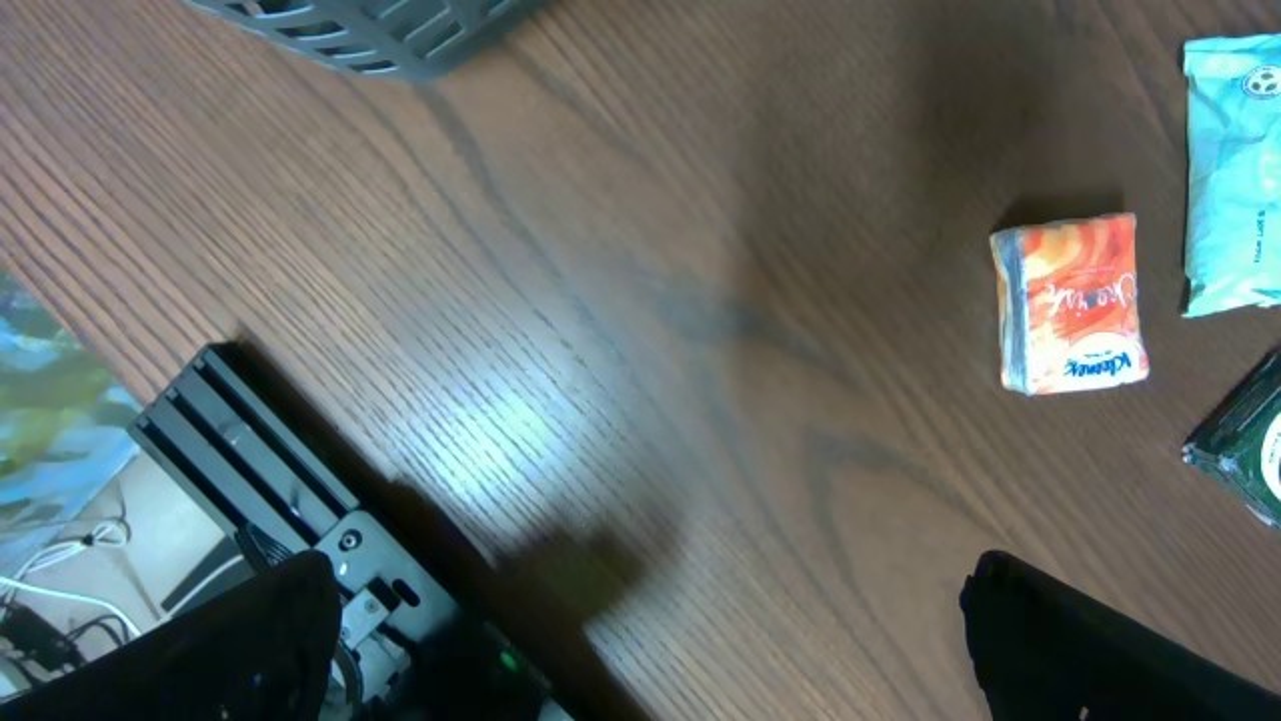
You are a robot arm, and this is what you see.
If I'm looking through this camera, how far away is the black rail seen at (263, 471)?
30.9 cm.
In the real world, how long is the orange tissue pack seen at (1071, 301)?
7.3 cm.
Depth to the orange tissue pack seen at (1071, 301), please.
27.0 cm.
